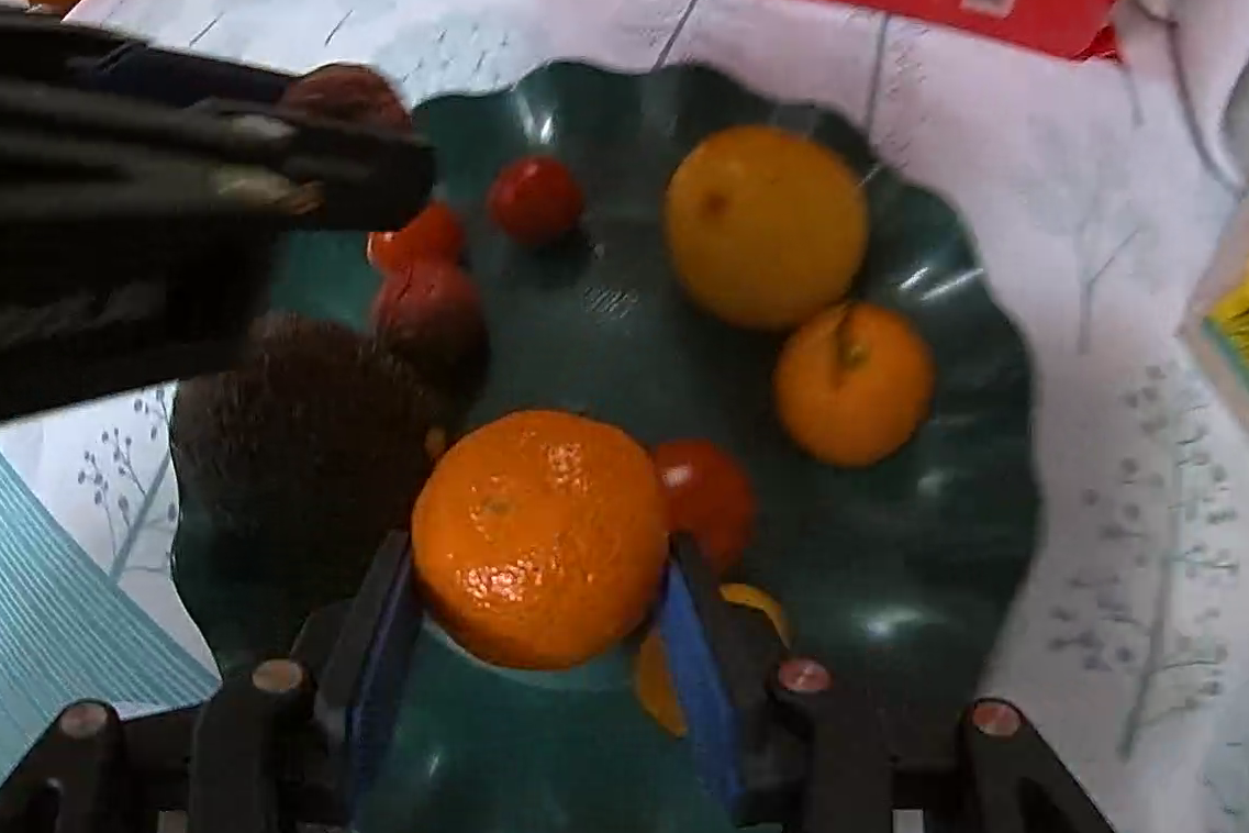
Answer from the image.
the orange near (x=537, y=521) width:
4.2 cm
